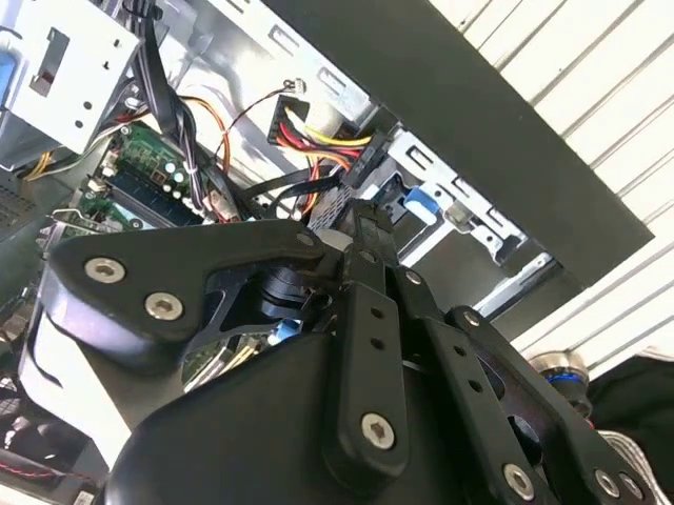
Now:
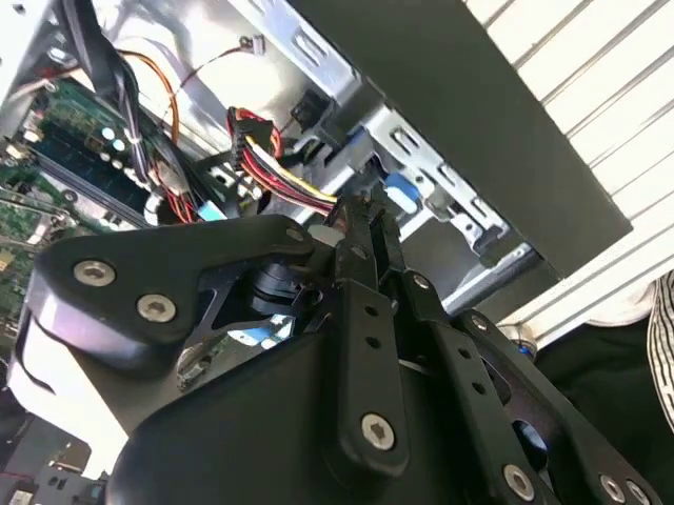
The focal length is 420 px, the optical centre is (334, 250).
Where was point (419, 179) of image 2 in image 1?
[438, 193]
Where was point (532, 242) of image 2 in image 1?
[550, 251]
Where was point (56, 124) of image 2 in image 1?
[128, 161]
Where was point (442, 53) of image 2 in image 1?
[447, 79]
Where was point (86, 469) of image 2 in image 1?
hidden
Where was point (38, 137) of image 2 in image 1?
[113, 172]
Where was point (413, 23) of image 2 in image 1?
[419, 56]
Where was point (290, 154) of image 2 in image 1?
[325, 178]
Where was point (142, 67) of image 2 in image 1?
[200, 110]
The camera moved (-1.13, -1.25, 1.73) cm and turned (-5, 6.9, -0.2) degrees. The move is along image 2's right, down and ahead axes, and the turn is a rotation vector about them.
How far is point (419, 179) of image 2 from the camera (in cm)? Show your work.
In image 1: (438, 193)
Lens distortion: small
With the camera's turn undone = (438, 193) rotated by (5, -6.9, 0.2) degrees = (387, 157)
Parallax in x = 387 - 419 = -32 px
Pixels from centre = 387 - 334 = 53 px
Depth = (focal length * move right - pixels from centre * move ahead) / parallax = (420 * (-1.13) - 53 * 1.73) / (-32) = (-474.6 - 91.69) / (-32) = -566.29 / (-32) = 17.7 cm
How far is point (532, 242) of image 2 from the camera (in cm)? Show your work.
In image 1: (550, 251)
Lens distortion: small
With the camera's turn undone = (550, 251) rotated by (5, -6.9, 0.2) degrees = (490, 216)
Parallax in x = 490 - 532 = -42 px
Pixels from centre = 490 - 334 = 156 px
Depth = (focal length * move right - pixels from centre * move ahead) / parallax = (420 * (-1.13) - 156 * 1.73) / (-42) = (-474.6 - 269.88) / (-42) = -744.48 / (-42) = 17.7 cm
